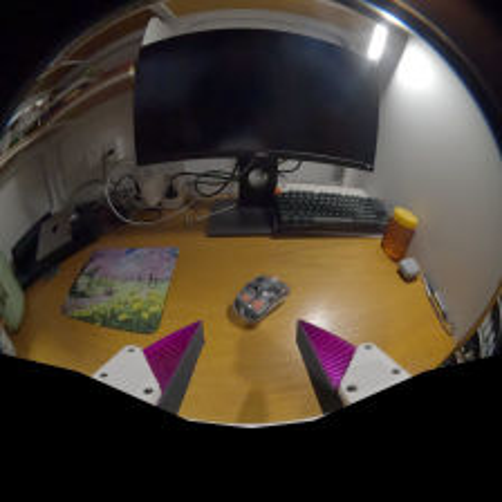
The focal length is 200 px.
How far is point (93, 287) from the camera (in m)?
0.302
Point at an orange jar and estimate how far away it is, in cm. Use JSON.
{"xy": [400, 231], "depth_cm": 37.0}
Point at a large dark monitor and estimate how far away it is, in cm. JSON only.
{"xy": [267, 97], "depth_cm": 29.4}
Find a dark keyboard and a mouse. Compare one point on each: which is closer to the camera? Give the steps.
Dark keyboard: at (299, 214), depth ≈ 44.4 cm
Mouse: at (261, 294), depth ≈ 29.2 cm
Comparison: 29.2 < 44.4
Answer: mouse
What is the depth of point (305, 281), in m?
0.354
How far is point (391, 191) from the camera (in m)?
0.465
